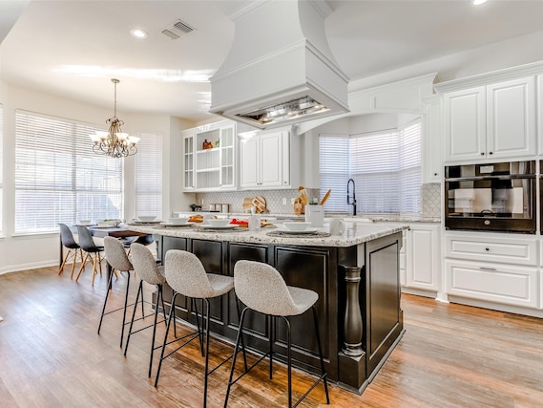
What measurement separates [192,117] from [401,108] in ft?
14.3

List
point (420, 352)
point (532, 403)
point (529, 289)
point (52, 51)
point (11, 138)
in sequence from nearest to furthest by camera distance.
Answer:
point (532, 403), point (420, 352), point (529, 289), point (52, 51), point (11, 138)

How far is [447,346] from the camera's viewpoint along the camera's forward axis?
2499mm

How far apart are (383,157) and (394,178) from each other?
0.40 meters

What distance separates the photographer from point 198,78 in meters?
4.54

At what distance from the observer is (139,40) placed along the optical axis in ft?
11.3

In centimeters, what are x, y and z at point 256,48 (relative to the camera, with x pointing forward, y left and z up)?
(259, 13, 133)

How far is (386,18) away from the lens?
3069mm

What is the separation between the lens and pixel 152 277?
2.18 meters

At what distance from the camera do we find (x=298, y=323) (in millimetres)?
2107

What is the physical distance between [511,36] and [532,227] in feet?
7.09

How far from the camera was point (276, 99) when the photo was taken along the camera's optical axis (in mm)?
2480

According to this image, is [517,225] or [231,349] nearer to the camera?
[231,349]

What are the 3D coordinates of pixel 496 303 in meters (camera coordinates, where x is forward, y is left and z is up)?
(3.33, -2.43, -1.07)

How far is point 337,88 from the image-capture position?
8.87 feet

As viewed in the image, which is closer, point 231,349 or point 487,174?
point 231,349

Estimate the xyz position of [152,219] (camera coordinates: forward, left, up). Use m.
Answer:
(3.22, 1.28, -0.16)

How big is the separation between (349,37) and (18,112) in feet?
17.3

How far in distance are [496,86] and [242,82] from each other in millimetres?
2708

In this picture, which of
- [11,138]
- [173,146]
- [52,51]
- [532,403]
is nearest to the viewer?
[532,403]

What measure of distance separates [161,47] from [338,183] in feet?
11.2

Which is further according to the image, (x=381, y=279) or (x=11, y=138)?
(x=11, y=138)

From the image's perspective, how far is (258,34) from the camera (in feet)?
8.65
